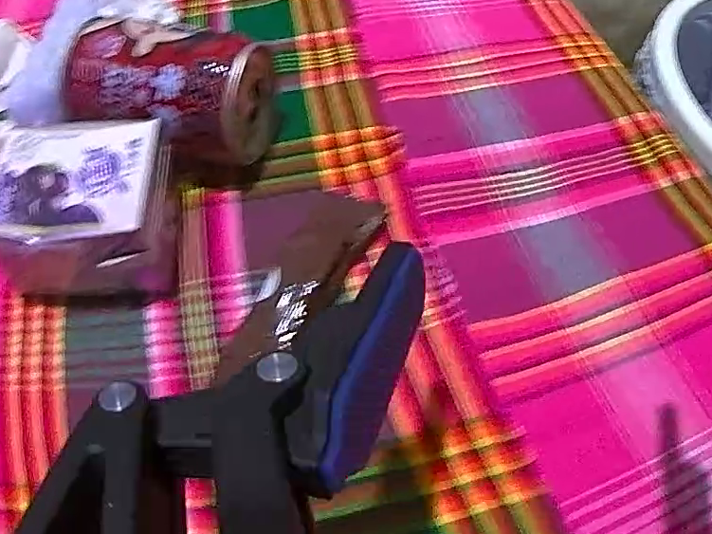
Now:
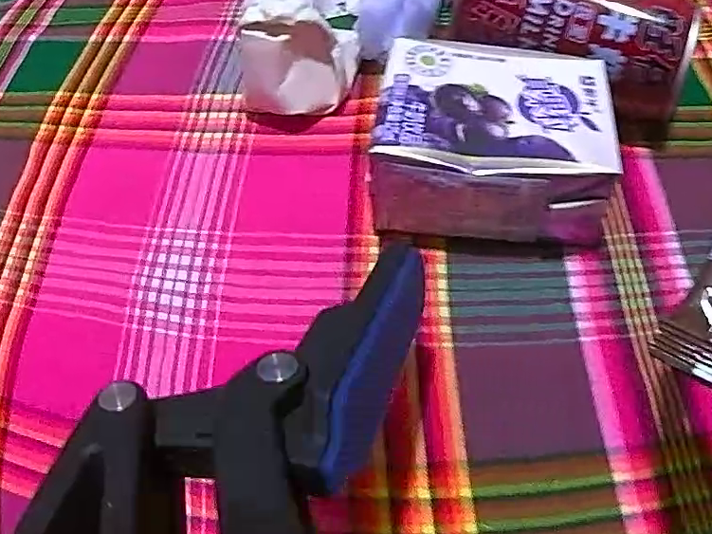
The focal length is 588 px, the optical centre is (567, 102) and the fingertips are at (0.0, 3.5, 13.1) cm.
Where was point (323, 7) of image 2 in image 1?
out of view
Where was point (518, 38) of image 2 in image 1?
[103, 110]
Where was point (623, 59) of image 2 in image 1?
[177, 114]
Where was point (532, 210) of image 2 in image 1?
[90, 268]
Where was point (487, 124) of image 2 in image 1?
[51, 199]
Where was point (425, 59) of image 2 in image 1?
[22, 146]
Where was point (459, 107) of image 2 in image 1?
[36, 186]
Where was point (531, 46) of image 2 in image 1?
[110, 117]
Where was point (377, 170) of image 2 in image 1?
out of view
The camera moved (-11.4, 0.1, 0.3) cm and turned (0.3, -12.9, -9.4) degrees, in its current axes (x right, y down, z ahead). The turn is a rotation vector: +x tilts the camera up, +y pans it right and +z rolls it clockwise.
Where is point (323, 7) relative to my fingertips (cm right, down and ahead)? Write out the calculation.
Match in image 1: out of view, so can't triangulate
Estimated depth ~ 20.8 cm
Right of the camera ~ -9.3 cm
Down from the camera ~ -3.6 cm
Offset = (right, down, depth) - fingertips = (-9.3, -3.6, 20.8) - (0.0, 3.5, 13.1) = (-9.3, -7.1, 7.7) cm
Between the fingers? no
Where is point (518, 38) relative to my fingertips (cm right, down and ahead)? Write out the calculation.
Match in image 1: (103, 110)
Lens distortion: too large to triangulate
Estimated depth ~ 20.2 cm
Right of the camera = (x - centre x) * depth / focal length = (518 - 567) * 20.2 / 588 = -1.7 cm
Down from the camera = (y - centre y) * depth / focal length = (38 - 102) * 20.2 / 588 = -2.2 cm
Offset = (right, down, depth) - fingertips = (-1.7, -2.2, 20.2) - (0.0, 3.5, 13.1) = (-1.7, -5.7, 7.1) cm
Between the fingers? no
